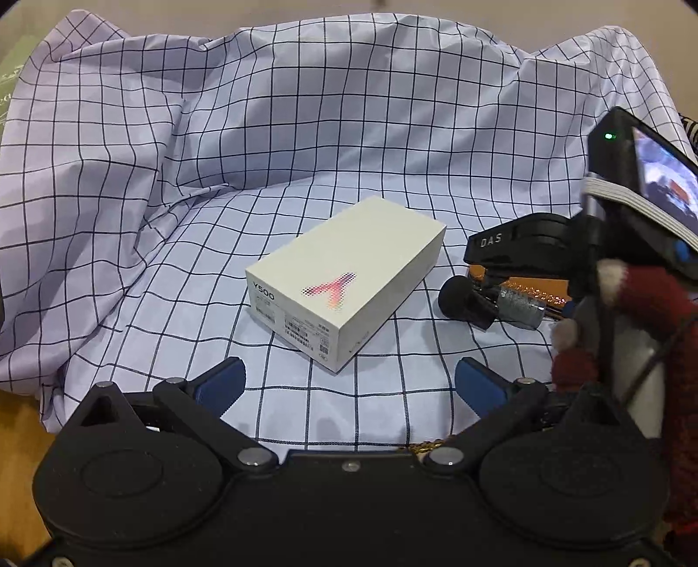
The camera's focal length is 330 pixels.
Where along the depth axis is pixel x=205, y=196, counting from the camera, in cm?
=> 41.8 centimeters
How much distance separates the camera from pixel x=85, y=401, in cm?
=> 6.6 centimeters
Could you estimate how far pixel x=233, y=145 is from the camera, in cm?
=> 38.6 centimeters
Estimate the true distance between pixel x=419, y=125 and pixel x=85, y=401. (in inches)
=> 19.3 inches
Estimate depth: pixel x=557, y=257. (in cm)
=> 15.2 centimeters
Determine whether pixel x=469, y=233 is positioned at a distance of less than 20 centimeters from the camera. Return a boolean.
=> False
